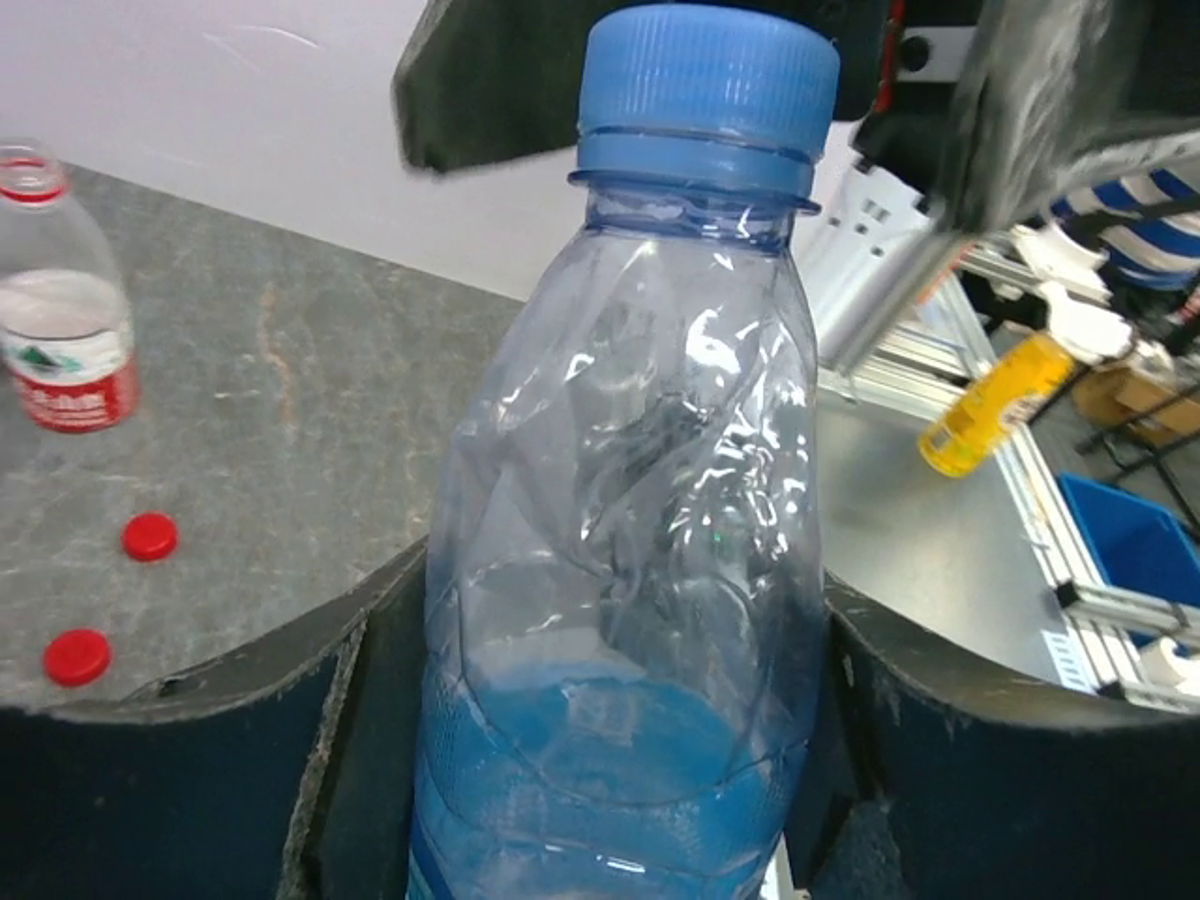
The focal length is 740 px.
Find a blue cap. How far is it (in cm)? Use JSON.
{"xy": [709, 94], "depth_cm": 8.7}
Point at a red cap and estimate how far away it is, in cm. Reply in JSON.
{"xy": [77, 657], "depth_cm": 41.8}
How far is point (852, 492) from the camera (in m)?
0.770
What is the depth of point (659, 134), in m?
0.089
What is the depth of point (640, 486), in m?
0.090
